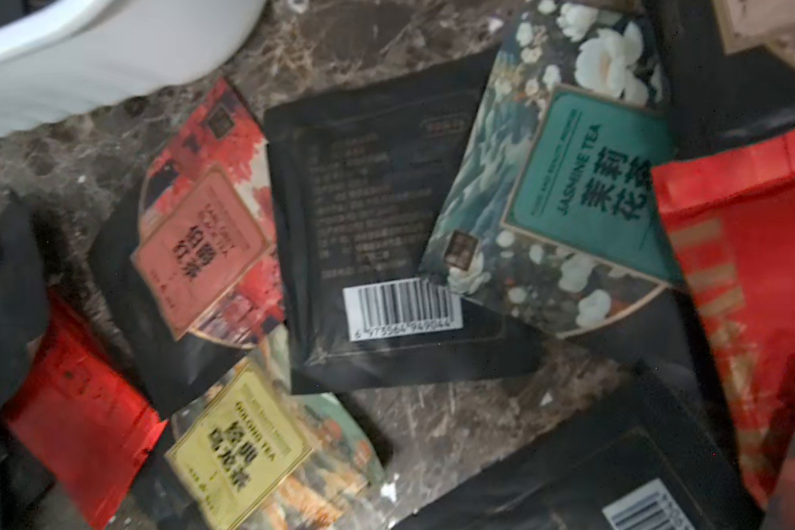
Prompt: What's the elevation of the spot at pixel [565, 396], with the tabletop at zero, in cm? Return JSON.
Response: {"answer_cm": 0.0}

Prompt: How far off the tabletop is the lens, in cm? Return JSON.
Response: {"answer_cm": 15.7}

